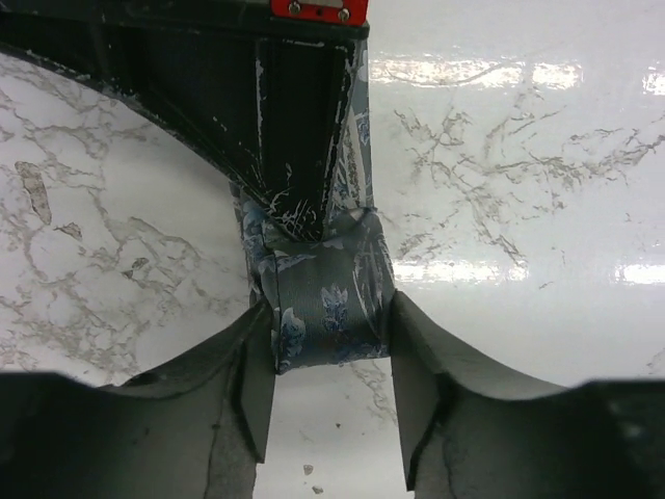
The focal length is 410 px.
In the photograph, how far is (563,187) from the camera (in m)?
0.173

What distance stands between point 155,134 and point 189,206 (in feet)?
0.104

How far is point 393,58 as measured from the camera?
162mm

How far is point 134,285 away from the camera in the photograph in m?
0.176

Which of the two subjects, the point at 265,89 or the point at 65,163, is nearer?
the point at 265,89

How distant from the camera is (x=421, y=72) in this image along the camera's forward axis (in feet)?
0.535

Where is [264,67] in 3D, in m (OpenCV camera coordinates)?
(-0.019, -0.046, 0.102)

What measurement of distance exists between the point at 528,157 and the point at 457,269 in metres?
0.056

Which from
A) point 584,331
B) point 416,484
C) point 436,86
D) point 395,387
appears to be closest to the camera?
point 416,484

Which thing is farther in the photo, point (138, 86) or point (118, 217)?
point (118, 217)

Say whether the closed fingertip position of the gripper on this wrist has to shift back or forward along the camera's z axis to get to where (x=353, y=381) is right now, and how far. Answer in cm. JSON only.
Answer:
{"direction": "forward", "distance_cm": 3.7}

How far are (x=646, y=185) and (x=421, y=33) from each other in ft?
0.382

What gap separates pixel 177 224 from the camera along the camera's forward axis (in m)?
0.171

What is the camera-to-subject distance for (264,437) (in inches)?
4.59

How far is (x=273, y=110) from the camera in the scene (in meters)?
0.115

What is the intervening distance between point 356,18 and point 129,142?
0.120m

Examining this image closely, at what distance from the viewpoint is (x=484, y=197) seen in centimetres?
17.3

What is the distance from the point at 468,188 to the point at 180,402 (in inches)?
5.76

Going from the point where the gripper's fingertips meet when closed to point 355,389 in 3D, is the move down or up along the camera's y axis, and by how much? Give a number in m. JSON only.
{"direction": "down", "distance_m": 0.045}

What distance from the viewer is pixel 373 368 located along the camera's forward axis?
0.186m

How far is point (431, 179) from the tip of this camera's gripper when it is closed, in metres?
0.067

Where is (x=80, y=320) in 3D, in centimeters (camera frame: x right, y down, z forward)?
(-11.4, 3.1, 17.8)

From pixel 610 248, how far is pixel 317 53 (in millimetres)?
155

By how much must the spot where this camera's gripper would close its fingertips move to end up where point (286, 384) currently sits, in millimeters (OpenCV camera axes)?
(-22, 42, 37)

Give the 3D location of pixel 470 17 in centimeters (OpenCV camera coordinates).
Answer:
(5.2, -9.3, 16.0)

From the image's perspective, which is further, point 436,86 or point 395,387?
point 436,86

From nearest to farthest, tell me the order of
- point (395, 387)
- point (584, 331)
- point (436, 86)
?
point (395, 387), point (436, 86), point (584, 331)
